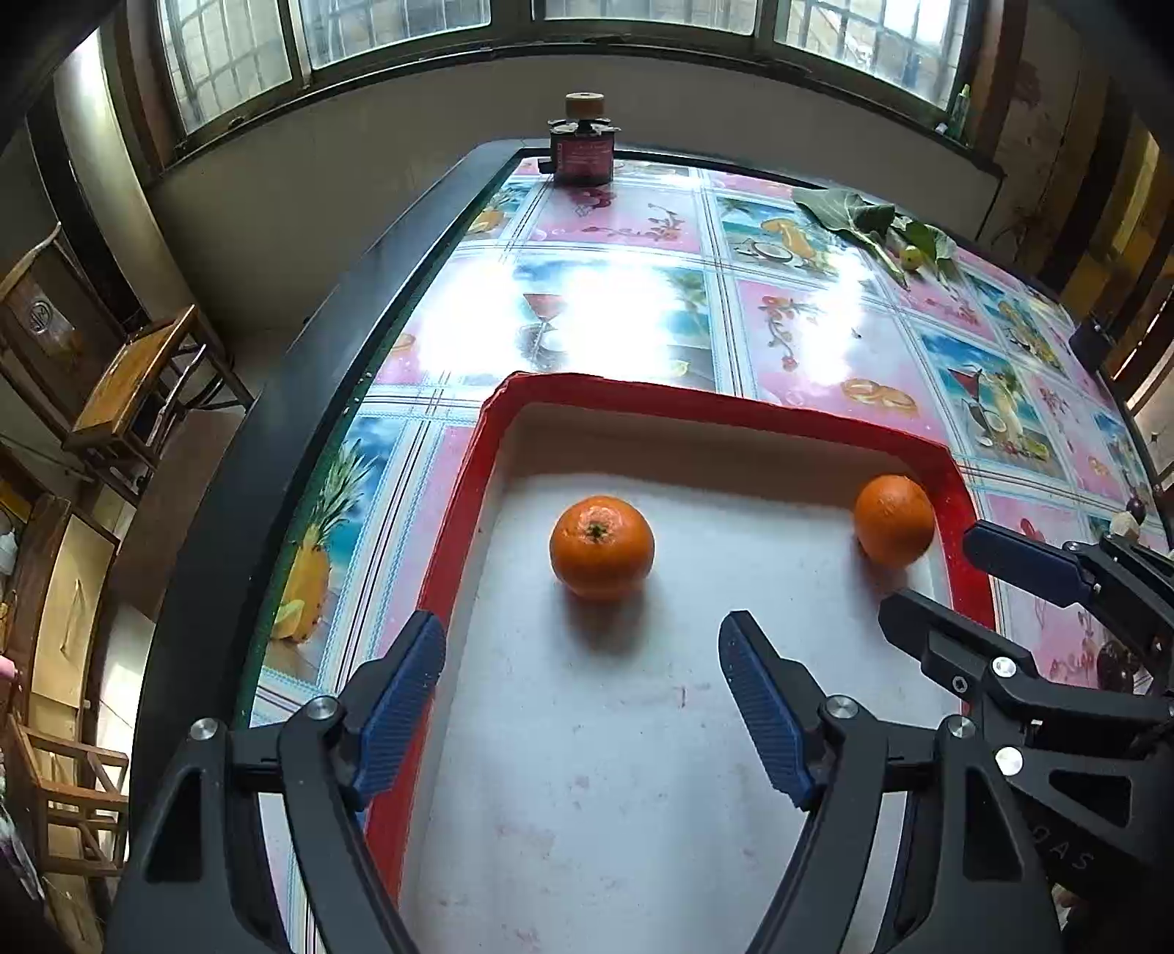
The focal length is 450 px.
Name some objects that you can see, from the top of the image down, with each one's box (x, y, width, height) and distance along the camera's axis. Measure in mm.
- dark glass jar: [539, 93, 79, 93]; 307 mm
- green leaf: [792, 189, 116, 99]; 328 mm
- red and white tray: [368, 374, 625, 580]; 126 mm
- orange fruit: [853, 475, 82, 94]; 136 mm
- orange fruit: [550, 495, 105, 105]; 138 mm

